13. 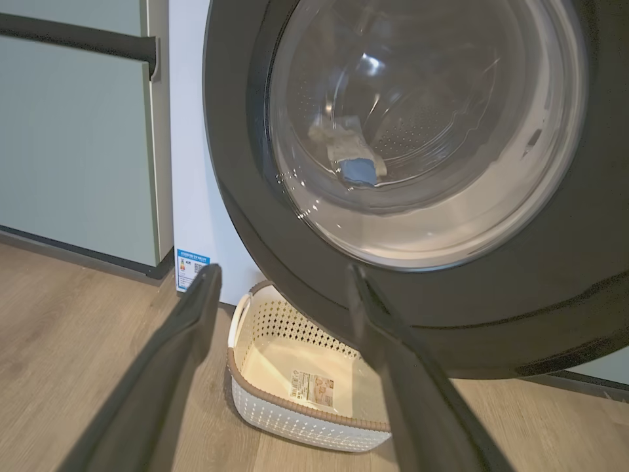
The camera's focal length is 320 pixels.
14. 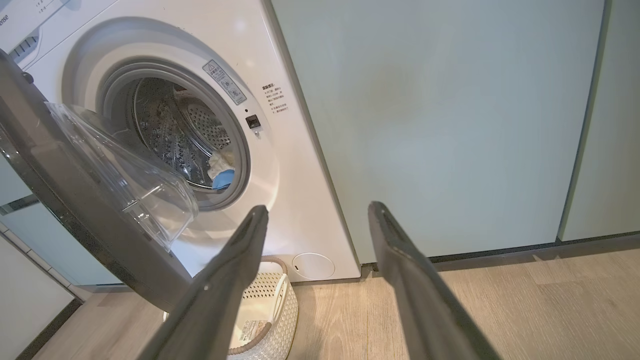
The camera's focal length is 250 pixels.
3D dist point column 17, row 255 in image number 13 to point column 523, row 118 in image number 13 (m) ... 1.010
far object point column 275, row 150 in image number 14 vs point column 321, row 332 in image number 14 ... point column 321, row 332 in image number 14
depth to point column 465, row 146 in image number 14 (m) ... 0.397
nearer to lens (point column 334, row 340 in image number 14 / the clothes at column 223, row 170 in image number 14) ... point column 334, row 340 in image number 14
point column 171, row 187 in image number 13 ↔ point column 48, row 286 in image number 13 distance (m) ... 0.398
